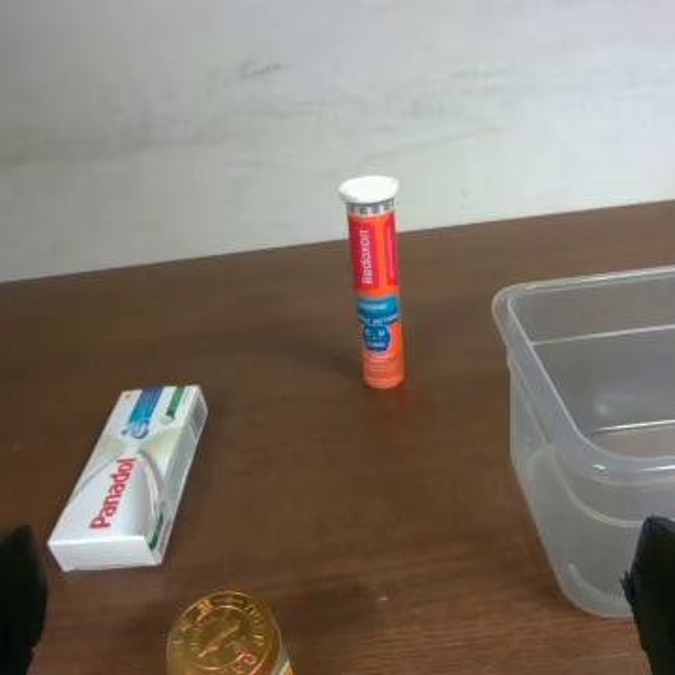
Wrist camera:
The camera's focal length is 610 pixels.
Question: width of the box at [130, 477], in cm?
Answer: 5.5 centimetres.

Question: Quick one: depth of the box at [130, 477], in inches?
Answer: 12.7 inches.

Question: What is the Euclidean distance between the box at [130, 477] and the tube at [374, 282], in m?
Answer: 0.174 metres.

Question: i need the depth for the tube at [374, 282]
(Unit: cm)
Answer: 36.3 centimetres.

